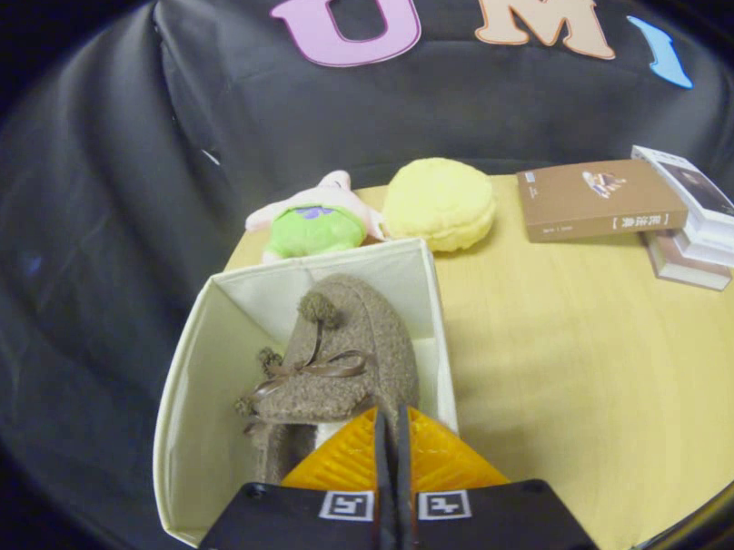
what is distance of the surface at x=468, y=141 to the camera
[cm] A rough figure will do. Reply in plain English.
The distance from the camera to the surface at x=468, y=141 is 61 centimetres.
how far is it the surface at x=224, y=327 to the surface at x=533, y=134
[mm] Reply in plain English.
The vector from the surface at x=224, y=327 to the surface at x=533, y=134 has a length of 739 millimetres.
